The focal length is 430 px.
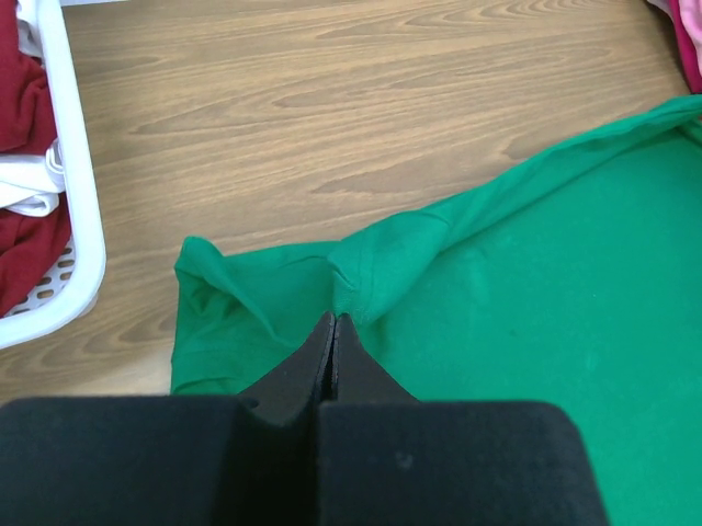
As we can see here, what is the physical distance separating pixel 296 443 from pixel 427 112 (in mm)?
409

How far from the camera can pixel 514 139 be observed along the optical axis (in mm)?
418

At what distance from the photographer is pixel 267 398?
7.7cm

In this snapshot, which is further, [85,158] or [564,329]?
[564,329]

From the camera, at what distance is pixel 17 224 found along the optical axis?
0.284m

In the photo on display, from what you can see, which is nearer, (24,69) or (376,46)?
(24,69)

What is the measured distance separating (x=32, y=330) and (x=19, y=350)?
0.120 m

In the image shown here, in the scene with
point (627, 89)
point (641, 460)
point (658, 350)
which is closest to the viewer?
point (641, 460)

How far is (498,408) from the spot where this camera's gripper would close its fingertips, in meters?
0.117

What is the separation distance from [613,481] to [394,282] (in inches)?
8.98

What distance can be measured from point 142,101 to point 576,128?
0.416 metres

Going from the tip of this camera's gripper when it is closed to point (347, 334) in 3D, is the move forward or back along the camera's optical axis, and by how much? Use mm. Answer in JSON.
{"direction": "back", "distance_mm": 30}

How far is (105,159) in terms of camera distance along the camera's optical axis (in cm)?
34.2

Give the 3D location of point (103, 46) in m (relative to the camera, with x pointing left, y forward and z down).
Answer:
(0.222, 0.376, -0.197)

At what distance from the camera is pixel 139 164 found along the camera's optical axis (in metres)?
0.346

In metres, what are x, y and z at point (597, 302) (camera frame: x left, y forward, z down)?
(-0.211, 0.370, 0.030)

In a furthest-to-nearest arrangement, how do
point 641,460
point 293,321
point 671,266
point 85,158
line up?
point 671,266 → point 641,460 → point 293,321 → point 85,158

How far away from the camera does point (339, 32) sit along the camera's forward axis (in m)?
0.426

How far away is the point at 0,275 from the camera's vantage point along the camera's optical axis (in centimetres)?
28.0

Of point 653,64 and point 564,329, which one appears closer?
point 564,329

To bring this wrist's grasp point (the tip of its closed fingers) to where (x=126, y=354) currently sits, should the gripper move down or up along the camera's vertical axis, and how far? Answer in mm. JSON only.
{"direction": "down", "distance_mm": 42}

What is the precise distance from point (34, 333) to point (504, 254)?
328 millimetres

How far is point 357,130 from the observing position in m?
0.390

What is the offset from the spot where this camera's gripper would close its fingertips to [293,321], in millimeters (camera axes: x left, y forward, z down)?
(37, 158, 19)

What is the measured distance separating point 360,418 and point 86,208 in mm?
240

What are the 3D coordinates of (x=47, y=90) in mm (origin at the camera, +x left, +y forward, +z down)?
(183, 254, -106)

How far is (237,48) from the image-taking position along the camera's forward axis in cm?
39.9
